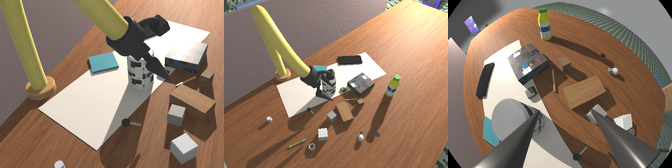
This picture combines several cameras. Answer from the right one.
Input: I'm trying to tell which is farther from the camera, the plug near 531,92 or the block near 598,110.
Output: plug
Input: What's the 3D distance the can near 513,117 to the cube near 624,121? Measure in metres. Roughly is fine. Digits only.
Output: 0.24
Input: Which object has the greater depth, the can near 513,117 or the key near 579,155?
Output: key
